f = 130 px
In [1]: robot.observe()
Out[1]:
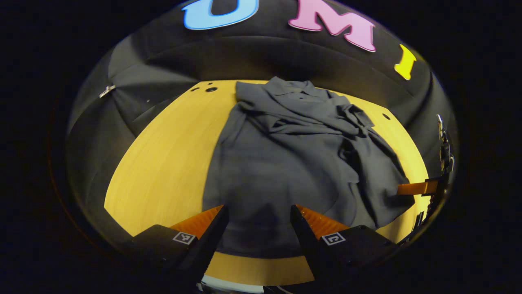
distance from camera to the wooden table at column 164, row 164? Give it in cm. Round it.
about 22 centimetres
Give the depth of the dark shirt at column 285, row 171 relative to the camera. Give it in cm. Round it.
about 21 centimetres
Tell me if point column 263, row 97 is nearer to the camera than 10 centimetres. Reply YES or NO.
NO
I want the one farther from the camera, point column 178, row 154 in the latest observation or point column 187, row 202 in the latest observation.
point column 178, row 154 in the latest observation
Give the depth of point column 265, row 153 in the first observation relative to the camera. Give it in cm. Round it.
about 23 centimetres
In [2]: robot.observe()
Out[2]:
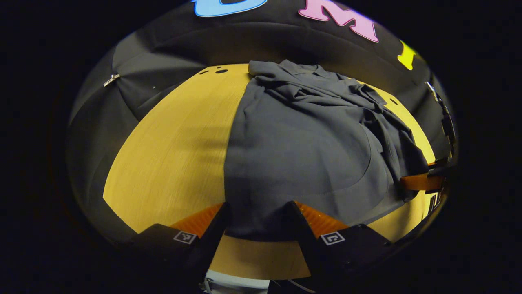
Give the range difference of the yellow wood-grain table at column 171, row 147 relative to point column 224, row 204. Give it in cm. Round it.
about 7 centimetres
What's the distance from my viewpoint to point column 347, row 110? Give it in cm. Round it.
about 21 centimetres
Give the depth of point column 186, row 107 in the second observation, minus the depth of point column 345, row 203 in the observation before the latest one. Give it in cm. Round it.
11 centimetres
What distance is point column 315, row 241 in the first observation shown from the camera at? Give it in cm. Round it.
about 6 centimetres
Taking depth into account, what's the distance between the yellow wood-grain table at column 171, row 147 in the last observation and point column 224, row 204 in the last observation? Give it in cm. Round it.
about 15 centimetres
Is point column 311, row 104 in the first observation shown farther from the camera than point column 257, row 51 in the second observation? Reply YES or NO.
NO
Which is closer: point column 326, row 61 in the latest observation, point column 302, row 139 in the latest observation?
point column 302, row 139 in the latest observation
